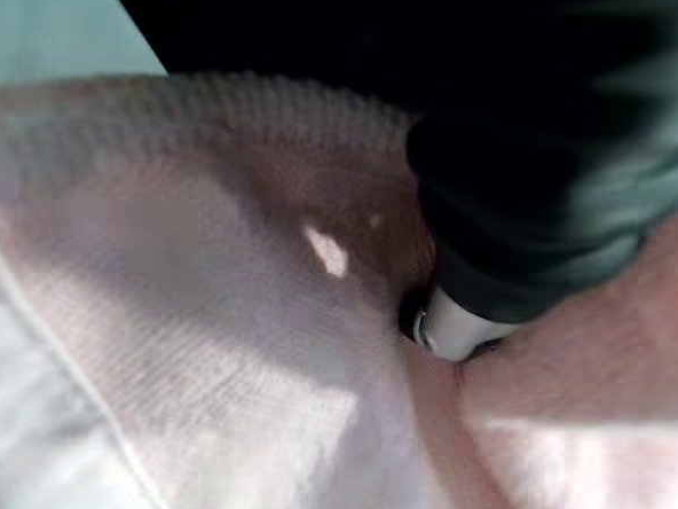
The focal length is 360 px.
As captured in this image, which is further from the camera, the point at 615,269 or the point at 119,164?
the point at 119,164

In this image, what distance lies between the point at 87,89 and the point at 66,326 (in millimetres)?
72

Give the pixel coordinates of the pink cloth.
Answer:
(207, 323)

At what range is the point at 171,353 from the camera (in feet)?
0.404

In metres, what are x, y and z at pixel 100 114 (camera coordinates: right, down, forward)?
(-0.070, -0.041, 0.113)

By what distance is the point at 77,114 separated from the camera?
110 millimetres

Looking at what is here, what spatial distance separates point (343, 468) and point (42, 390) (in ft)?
0.337

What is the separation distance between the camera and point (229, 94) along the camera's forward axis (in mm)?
114

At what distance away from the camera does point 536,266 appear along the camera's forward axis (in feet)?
0.257

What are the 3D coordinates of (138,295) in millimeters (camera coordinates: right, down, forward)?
(-68, 14, 125)

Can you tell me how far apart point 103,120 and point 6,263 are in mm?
51

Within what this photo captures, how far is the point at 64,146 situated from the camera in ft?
0.372

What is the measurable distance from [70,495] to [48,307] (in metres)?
0.056

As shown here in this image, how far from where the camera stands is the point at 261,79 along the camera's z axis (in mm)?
112

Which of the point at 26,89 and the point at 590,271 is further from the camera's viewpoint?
the point at 26,89

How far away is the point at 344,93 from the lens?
107 millimetres

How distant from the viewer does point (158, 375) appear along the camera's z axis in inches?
4.82
